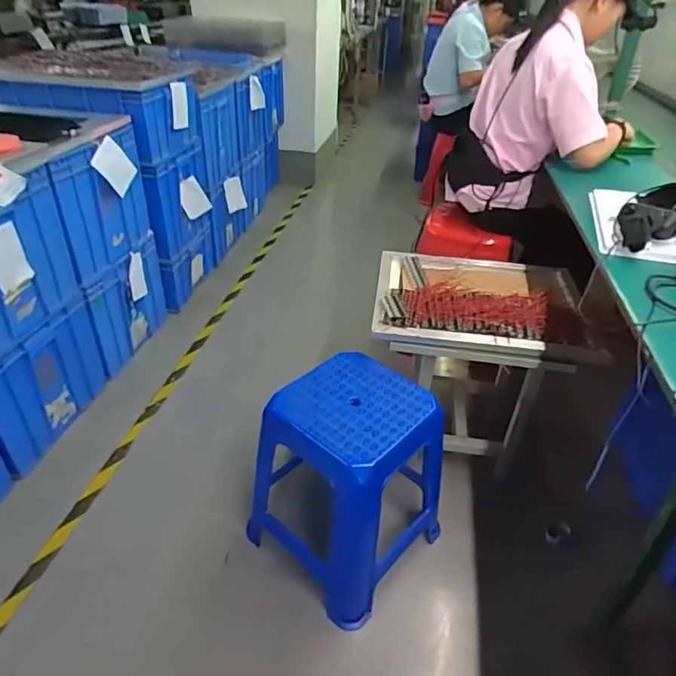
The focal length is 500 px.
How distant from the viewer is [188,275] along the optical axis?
7.179 feet

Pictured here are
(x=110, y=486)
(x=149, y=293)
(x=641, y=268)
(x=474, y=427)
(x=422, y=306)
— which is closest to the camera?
(x=641, y=268)

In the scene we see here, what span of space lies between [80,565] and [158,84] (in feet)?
5.06

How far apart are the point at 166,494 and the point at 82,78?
1.58 meters

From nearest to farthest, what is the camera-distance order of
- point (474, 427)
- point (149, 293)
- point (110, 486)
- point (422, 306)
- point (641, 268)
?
point (641, 268), point (422, 306), point (110, 486), point (474, 427), point (149, 293)

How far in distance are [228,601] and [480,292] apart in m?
0.97

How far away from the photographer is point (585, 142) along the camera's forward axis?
52.48 inches

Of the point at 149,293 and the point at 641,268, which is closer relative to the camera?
the point at 641,268

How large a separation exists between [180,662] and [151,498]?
17.20 inches

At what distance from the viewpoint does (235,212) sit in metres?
2.60

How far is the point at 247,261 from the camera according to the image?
266.7cm

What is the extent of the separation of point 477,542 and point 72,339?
1286mm

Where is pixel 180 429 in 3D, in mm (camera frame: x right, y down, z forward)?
(-490, 286, 1561)

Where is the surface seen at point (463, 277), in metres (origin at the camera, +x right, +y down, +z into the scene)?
(0.317, -0.153, 1.263)

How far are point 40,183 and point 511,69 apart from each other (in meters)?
1.39

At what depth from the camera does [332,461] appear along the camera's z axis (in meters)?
0.92

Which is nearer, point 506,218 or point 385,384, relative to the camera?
point 385,384

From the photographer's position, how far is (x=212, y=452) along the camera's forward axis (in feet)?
5.28

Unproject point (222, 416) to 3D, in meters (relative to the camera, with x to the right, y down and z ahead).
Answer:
(-0.385, 0.259, 1.664)

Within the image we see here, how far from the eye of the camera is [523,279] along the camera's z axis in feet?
4.24

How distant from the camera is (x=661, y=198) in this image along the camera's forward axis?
1.08 metres

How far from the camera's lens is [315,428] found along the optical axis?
0.95 m

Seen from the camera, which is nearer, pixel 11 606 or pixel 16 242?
pixel 11 606
